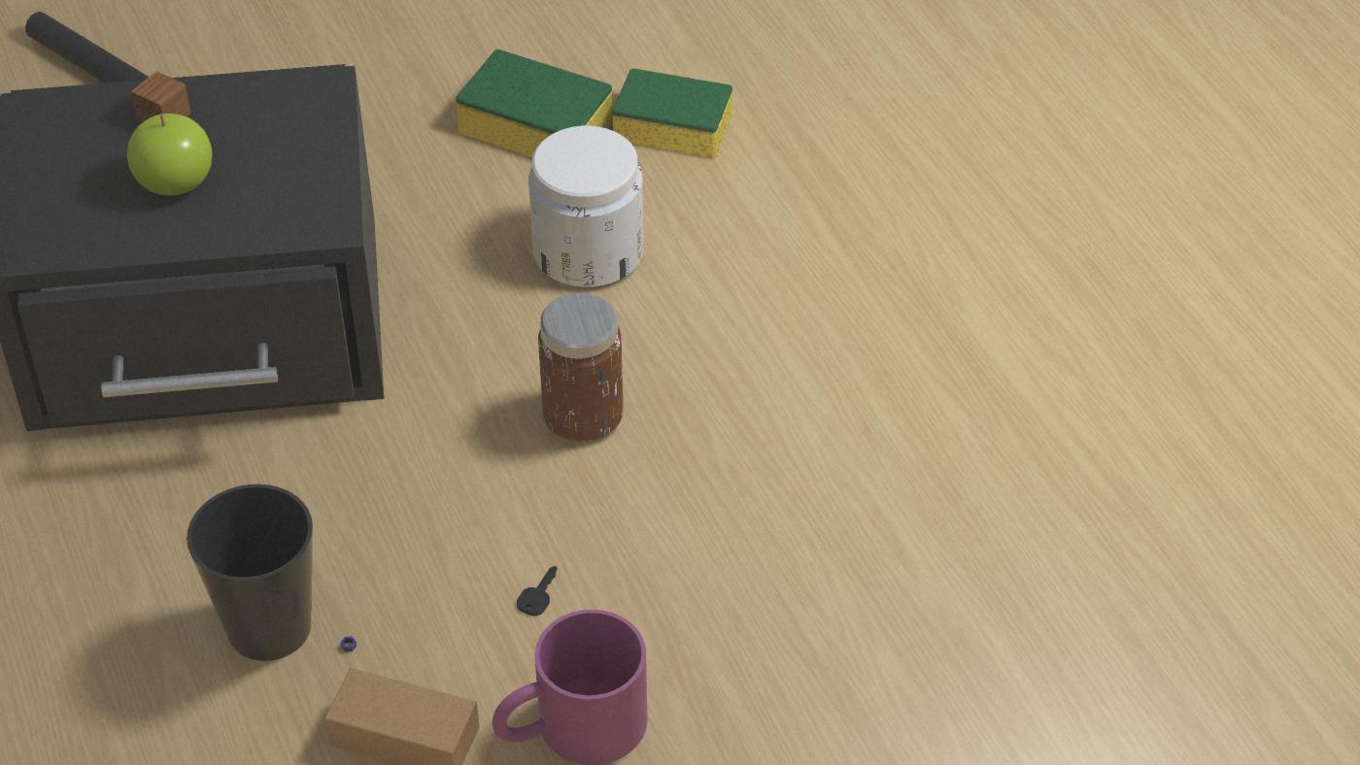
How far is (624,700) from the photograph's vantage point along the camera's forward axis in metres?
1.621

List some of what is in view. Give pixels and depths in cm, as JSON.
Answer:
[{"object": "sponge", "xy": [673, 113], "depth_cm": 206.4}, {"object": "box", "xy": [400, 721], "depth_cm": 164.8}]

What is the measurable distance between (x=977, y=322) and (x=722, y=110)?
29.6 cm

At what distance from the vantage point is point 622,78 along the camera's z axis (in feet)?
7.053

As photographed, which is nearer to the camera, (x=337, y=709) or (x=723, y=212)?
(x=337, y=709)

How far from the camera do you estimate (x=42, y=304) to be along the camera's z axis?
1760mm

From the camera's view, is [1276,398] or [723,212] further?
[723,212]

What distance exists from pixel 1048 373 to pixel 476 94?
1.767ft

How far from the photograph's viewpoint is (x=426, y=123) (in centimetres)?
210.9

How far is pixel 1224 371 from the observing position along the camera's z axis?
6.263 feet

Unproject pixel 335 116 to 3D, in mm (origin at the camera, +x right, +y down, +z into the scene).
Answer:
(-261, -202, 1870)

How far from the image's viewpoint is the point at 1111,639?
173.3 centimetres

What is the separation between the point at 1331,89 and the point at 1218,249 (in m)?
0.236

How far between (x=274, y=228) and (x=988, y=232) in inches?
23.30

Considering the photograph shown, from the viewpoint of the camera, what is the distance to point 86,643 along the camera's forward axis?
5.686 feet

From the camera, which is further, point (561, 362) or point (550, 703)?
point (561, 362)

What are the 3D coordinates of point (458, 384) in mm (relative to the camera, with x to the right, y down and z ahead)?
(-171, 2, 1901)

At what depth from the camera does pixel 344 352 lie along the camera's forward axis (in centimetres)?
183.3
